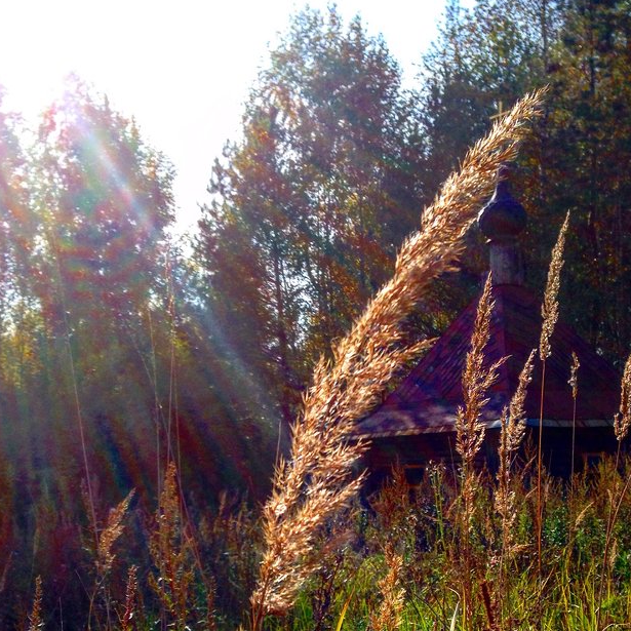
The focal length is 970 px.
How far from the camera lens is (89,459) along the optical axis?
15141mm

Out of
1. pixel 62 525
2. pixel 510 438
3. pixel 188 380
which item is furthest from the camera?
pixel 188 380

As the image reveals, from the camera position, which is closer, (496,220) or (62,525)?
(62,525)

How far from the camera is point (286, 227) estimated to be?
26631 millimetres

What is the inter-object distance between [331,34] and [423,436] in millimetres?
18909

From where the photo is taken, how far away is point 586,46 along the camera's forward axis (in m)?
23.9

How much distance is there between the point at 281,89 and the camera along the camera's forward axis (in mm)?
27944

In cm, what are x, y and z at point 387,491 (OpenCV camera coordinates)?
(43, 105, 575)

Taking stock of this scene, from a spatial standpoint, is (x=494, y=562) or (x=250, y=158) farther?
(x=250, y=158)

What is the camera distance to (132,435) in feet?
52.7

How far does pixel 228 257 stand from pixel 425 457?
15.0 m

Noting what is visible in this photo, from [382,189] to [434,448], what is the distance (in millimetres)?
15196

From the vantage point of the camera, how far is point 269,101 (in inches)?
1108

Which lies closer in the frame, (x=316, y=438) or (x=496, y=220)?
(x=316, y=438)

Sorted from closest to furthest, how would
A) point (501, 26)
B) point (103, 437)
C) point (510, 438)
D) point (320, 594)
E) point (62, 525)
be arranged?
1. point (510, 438)
2. point (320, 594)
3. point (62, 525)
4. point (103, 437)
5. point (501, 26)

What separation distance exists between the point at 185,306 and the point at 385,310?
2290 centimetres

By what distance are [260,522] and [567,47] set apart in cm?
2016

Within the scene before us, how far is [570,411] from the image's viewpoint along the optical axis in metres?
10.6

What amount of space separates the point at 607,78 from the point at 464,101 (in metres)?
3.77

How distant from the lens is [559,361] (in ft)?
38.2

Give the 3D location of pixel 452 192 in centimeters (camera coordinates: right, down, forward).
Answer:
(23, -20, 162)

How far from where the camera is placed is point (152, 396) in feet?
54.1

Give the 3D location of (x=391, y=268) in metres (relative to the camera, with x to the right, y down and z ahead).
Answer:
(1.92, -1.19, 24.60)
